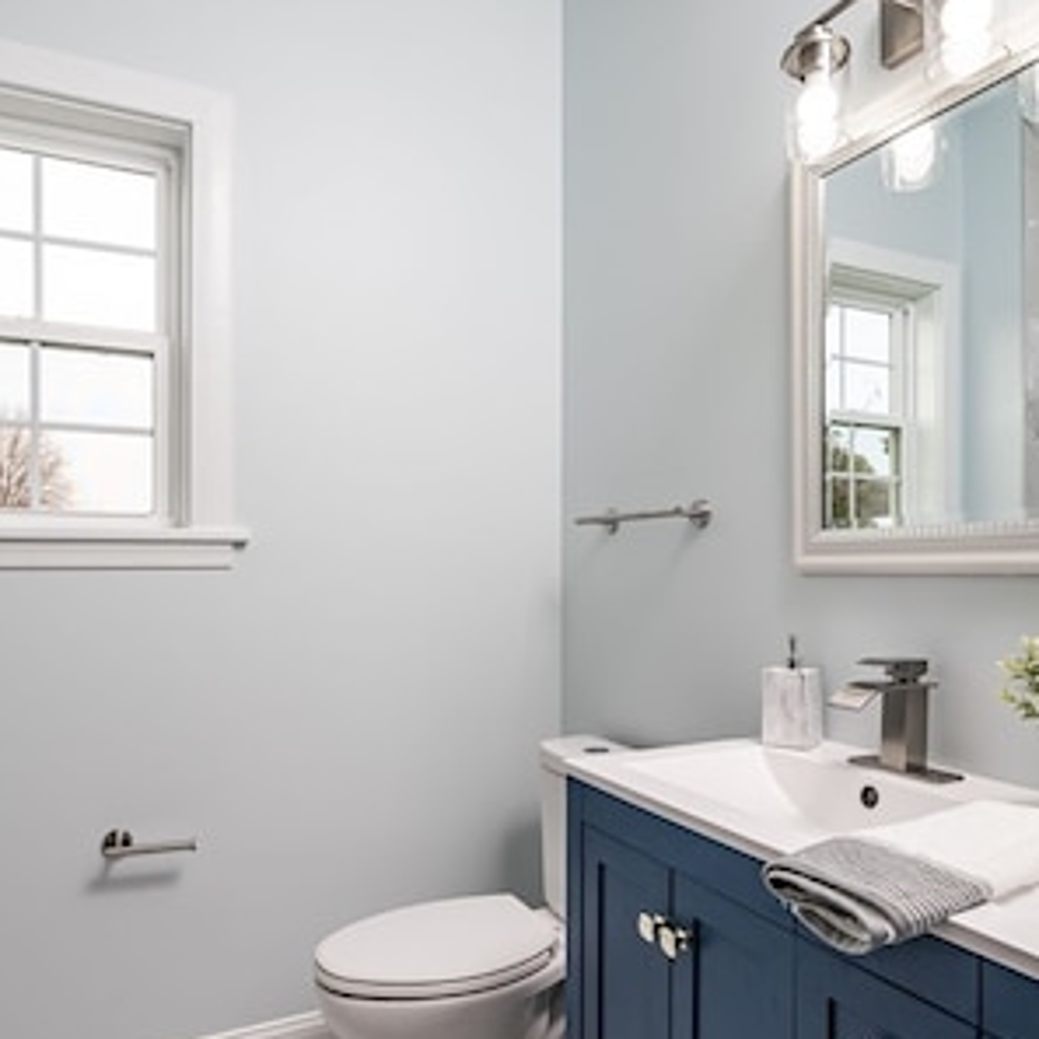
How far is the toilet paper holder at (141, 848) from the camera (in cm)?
185.7
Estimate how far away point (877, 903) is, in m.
0.784
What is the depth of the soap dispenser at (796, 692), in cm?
144.6
